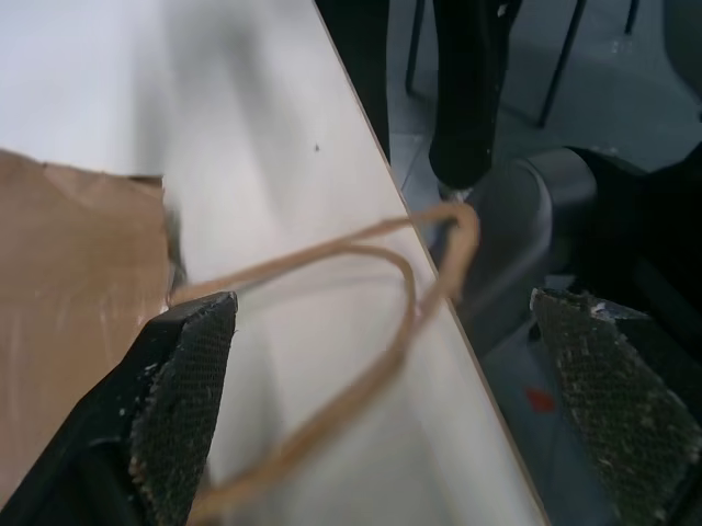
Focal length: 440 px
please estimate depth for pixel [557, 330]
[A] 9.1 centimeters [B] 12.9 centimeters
[A] 9.1 centimeters
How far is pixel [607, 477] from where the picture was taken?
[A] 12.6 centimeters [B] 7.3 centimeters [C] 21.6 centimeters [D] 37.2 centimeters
[B] 7.3 centimeters
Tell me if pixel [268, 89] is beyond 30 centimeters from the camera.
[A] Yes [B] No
[B] No
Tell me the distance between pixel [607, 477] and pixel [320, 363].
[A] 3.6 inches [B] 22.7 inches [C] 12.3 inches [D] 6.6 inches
[A] 3.6 inches
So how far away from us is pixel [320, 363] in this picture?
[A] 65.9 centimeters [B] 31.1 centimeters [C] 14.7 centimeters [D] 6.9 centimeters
[C] 14.7 centimeters
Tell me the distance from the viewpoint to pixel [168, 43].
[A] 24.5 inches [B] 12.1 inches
[B] 12.1 inches
